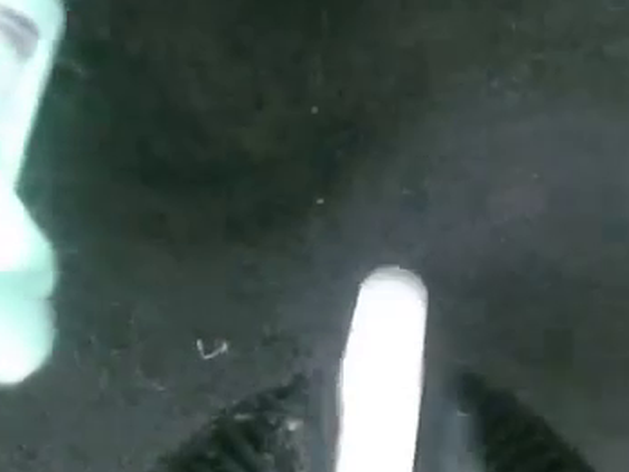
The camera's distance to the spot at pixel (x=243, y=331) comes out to 13.6 cm.
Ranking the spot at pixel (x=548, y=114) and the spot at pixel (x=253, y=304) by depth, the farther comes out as the spot at pixel (x=253, y=304).
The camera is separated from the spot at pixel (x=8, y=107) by 12.0 cm.
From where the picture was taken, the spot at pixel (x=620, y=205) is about 11.5 cm away.
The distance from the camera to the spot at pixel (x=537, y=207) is 11.7 cm.
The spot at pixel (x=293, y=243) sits 12.7 cm from the camera.
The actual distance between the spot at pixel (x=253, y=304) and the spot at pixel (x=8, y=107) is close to 4.5 cm.
